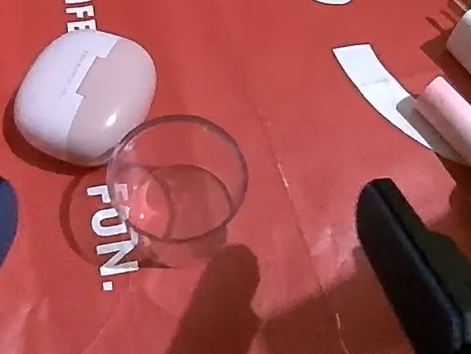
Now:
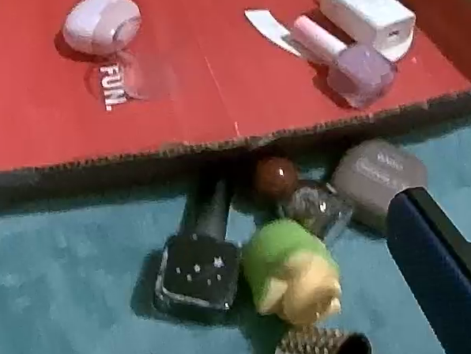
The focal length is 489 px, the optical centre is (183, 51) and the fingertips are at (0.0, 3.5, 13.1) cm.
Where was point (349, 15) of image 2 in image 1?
out of view
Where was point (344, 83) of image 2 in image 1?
out of view
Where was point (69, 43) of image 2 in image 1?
[28, 140]
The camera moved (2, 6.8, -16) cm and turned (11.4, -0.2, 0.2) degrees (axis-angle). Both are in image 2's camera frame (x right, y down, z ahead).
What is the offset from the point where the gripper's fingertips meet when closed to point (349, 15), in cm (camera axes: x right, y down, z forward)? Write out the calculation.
Match in image 1: out of view, so can't triangulate
Estimated depth: about 33.5 cm
Right of the camera: about 11.9 cm
Down from the camera: about -2.6 cm
Offset = (right, down, depth) - fingertips = (11.9, -2.6, 33.5) - (0.0, 3.5, 13.1) = (11.9, -6.1, 20.4) cm
Between the fingers? no
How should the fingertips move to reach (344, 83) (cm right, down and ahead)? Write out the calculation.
Match in image 1: out of view, so can't triangulate
Estimated depth: about 29.1 cm
Right of the camera: about 9.9 cm
Down from the camera: about 2.0 cm
Offset = (right, down, depth) - fingertips = (9.9, 2.0, 29.1) - (0.0, 3.5, 13.1) = (9.9, -1.5, 16.0) cm
Between the fingers? no
